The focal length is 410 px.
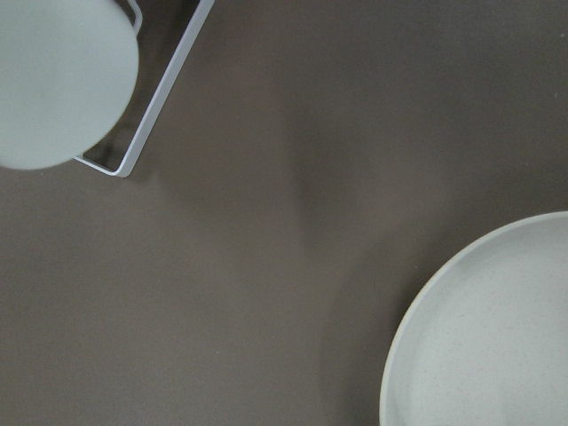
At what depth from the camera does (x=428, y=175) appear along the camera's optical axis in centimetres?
23.4

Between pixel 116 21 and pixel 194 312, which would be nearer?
pixel 116 21

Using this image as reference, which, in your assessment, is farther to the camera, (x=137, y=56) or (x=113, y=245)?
(x=113, y=245)

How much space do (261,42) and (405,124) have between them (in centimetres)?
9.4

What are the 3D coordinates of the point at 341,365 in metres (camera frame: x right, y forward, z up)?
(0.032, 0.235, -0.085)

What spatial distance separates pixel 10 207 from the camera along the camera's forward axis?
23.7 cm

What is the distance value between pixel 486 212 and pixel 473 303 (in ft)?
0.169

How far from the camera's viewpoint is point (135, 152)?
0.753ft

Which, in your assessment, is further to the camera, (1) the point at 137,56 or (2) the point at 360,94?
(2) the point at 360,94

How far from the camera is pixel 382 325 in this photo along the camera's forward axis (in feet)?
0.769

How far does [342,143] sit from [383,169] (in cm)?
2.8

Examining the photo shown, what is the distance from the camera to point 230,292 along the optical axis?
235mm

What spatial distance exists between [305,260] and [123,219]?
4.19 inches

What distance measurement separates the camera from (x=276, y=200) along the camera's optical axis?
23.5 centimetres

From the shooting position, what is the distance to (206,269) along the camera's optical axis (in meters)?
0.236

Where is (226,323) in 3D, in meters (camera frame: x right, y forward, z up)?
(-0.033, 0.236, -0.062)

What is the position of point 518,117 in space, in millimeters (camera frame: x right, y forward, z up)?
(132, 233, 55)

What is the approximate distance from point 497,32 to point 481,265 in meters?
0.132

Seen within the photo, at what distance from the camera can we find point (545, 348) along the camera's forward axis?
0.228 metres

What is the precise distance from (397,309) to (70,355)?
0.189 meters

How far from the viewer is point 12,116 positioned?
12.0cm
